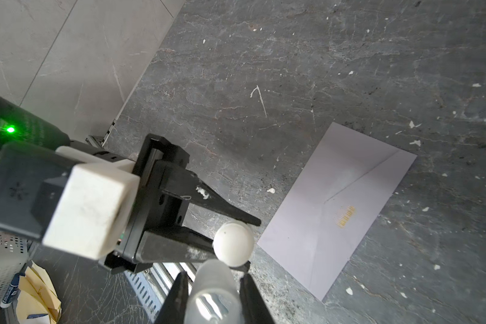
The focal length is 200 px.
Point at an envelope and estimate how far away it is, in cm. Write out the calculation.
Pixel: (352, 174)
Opposite edges: (288, 271), (374, 139)
Size in pixels = √((374 - 288)² + (271 - 139)²) = 158 px
Real size ≈ 21.9 cm
Depth = focal length × real size / size in pixels = 200 × 21.9 / 158 = 27.7 cm
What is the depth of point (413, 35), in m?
0.295
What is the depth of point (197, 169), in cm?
42.3
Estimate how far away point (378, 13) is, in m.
0.323
